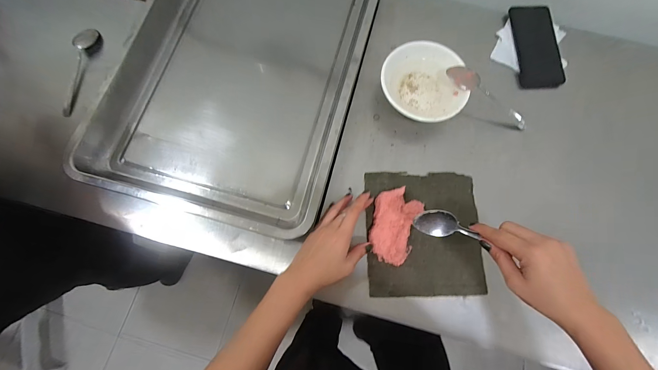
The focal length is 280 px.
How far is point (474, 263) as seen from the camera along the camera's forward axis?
0.438m

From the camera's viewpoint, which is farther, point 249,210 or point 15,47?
point 15,47

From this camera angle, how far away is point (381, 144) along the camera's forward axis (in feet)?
1.604

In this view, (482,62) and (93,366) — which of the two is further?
(93,366)

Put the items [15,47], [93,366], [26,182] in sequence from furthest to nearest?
[93,366], [15,47], [26,182]

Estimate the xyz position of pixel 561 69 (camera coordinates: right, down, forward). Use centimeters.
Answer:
(42.8, -21.1, 52.2)

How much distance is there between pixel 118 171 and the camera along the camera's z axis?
480mm

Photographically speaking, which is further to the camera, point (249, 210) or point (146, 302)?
point (146, 302)

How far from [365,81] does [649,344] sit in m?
0.602

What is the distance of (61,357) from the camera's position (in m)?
1.100

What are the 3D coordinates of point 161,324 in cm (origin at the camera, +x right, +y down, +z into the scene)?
(-69.9, 58.3, 118.7)

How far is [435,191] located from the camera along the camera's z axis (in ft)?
1.538

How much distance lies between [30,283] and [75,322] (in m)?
0.798

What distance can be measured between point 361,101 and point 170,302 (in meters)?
1.180

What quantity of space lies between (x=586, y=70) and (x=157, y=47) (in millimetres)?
765

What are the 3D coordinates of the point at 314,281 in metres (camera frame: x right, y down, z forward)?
(-0.019, 0.123, 0.361)

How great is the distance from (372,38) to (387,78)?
0.401ft

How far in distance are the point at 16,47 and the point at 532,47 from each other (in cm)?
97.9

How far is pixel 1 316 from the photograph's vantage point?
1.673 feet

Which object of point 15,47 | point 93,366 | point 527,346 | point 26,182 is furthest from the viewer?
point 93,366

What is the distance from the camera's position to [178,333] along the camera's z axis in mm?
1217

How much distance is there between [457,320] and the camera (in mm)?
425

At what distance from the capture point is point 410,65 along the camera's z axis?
50.0cm
